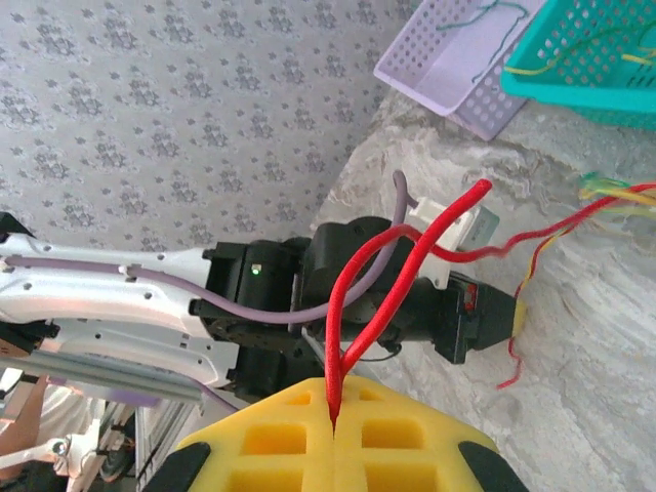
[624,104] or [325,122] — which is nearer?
[624,104]

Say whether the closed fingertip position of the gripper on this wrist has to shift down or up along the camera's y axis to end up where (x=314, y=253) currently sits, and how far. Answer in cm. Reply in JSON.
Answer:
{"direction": "up", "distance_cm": 3.1}

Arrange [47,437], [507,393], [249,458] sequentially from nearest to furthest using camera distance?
1. [249,458]
2. [507,393]
3. [47,437]

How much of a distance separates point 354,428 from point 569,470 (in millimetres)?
330

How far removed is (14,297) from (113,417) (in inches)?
43.55

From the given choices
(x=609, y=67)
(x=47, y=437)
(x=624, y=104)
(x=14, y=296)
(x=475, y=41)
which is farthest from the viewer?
(x=47, y=437)

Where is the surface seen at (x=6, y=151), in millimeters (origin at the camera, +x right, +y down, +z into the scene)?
(-485, -143, 596)

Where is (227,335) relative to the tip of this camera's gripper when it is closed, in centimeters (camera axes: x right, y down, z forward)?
(-8.2, 3.5, 22.4)

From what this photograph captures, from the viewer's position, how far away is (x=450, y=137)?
56.7cm

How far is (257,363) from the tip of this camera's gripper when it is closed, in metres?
0.42

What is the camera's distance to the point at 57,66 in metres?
0.59

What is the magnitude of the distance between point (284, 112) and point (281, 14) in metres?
0.16

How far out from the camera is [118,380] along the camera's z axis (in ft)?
2.41

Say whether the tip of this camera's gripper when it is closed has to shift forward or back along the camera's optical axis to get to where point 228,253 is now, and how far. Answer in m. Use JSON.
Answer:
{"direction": "forward", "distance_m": 0.226}

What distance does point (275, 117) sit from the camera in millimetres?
747

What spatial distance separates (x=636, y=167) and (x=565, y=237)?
8.3cm

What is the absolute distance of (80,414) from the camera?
4.291 feet

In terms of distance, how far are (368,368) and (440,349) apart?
0.641 ft

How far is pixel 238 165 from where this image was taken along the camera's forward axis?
0.75 meters

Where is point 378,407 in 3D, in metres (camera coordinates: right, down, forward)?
(0.009, 0.030, 0.075)

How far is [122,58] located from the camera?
0.62 metres

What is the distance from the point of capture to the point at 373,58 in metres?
0.79

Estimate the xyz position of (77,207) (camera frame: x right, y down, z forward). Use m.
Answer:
(-0.418, -0.065, 0.658)

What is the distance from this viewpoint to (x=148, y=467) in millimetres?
918

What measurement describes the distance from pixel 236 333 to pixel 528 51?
14.52 inches

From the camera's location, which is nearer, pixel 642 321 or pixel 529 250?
pixel 642 321

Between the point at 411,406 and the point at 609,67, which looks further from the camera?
the point at 609,67
